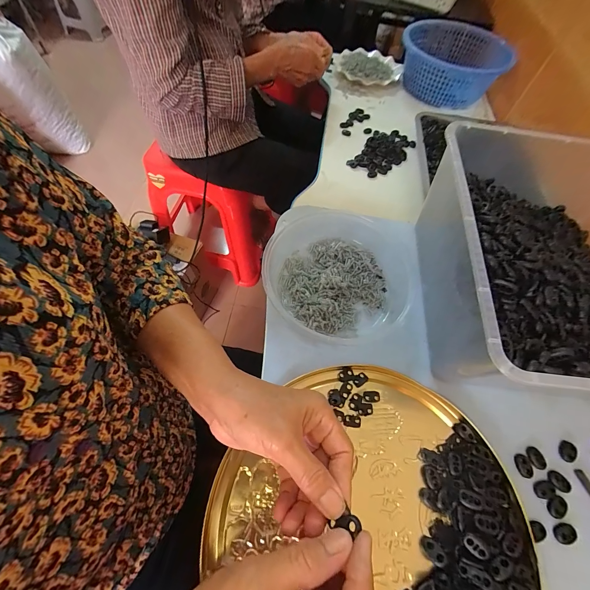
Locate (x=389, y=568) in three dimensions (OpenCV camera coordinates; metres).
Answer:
(0.086, 0.247, 0.261)

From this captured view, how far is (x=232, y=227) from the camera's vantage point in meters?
0.980

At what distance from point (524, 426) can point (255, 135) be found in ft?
2.555

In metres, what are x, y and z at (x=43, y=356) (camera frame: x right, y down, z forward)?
(-0.148, 0.036, 0.170)

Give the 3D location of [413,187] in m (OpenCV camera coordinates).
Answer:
(0.238, -0.216, 0.581)

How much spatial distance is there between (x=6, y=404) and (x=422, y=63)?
3.040 feet

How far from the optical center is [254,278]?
3.900 feet

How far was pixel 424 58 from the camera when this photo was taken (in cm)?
66.8

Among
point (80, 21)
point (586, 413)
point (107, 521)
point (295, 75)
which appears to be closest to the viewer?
point (107, 521)

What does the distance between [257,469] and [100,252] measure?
258 millimetres

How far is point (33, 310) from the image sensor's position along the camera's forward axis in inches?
6.55

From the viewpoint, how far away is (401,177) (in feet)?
2.015

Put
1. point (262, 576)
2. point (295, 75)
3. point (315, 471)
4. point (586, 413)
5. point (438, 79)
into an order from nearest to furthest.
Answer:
point (262, 576), point (315, 471), point (586, 413), point (295, 75), point (438, 79)

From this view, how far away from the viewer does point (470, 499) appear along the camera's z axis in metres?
0.273

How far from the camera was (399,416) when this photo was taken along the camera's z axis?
0.325 m

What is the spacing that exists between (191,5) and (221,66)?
0.109 m

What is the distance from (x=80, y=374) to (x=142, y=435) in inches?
4.84

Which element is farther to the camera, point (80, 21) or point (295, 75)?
point (80, 21)

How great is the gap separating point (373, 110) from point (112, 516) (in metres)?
0.889

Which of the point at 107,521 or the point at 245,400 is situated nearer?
the point at 245,400

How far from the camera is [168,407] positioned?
14.28 inches

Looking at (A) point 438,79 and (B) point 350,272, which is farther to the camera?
(A) point 438,79

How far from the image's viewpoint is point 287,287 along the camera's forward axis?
38.3cm
